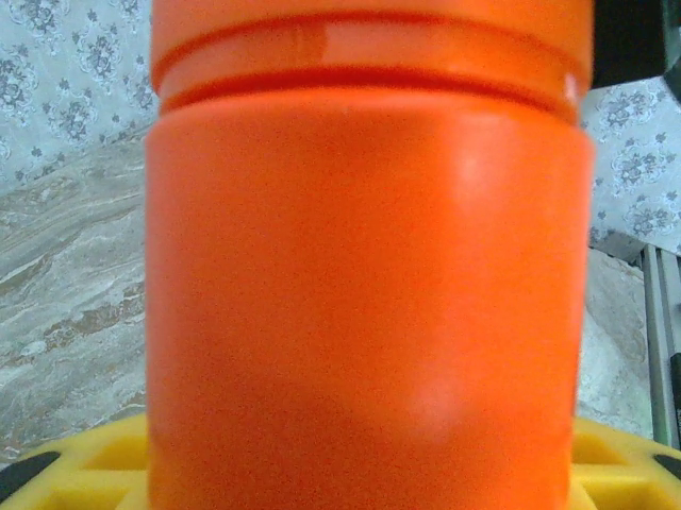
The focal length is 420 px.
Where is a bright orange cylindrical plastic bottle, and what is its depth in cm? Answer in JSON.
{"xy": [362, 288], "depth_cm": 4.4}
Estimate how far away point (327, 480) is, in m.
0.047
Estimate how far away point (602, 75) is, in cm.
10.1
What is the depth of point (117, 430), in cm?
7.2
